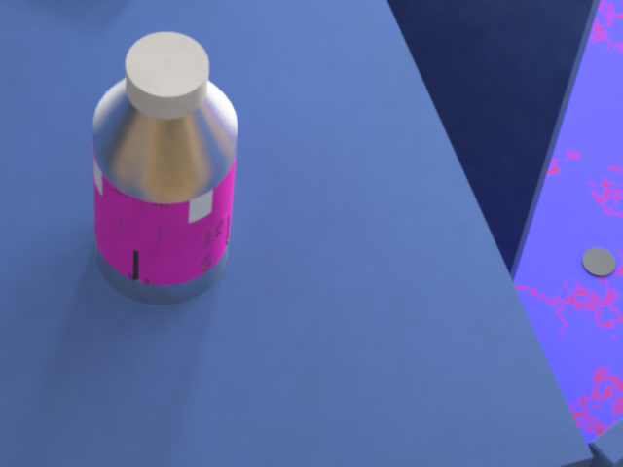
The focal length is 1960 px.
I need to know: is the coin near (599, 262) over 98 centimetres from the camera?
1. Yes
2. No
1
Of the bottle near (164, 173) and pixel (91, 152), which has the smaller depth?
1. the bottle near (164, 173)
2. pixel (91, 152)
1
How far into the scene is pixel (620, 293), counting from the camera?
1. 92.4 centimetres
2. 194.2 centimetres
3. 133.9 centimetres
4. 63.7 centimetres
3
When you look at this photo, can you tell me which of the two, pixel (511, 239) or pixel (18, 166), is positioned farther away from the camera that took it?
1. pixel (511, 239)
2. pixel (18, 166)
1
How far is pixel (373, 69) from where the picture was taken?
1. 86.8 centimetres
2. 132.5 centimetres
1
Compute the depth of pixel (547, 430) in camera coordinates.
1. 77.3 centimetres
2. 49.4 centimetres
1
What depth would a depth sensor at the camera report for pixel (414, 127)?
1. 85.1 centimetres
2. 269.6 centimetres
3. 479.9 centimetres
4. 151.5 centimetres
1
